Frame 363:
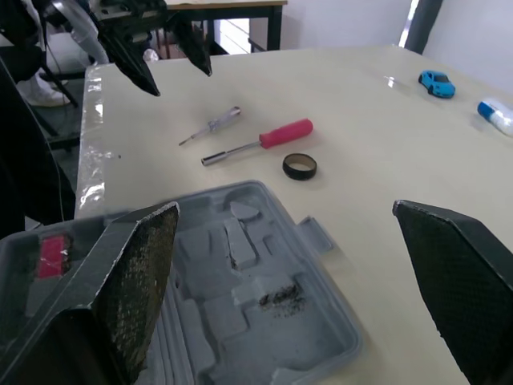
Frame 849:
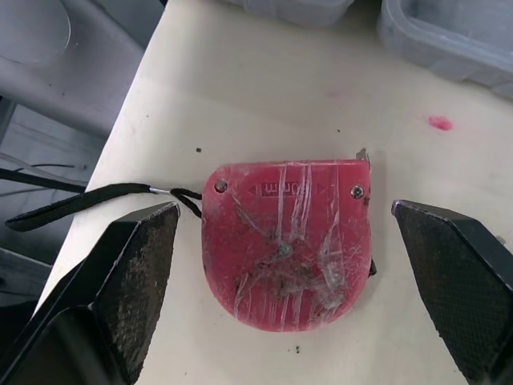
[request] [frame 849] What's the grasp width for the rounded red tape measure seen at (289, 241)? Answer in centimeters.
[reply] 5.2 cm
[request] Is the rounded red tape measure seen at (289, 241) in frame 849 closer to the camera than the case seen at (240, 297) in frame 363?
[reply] yep
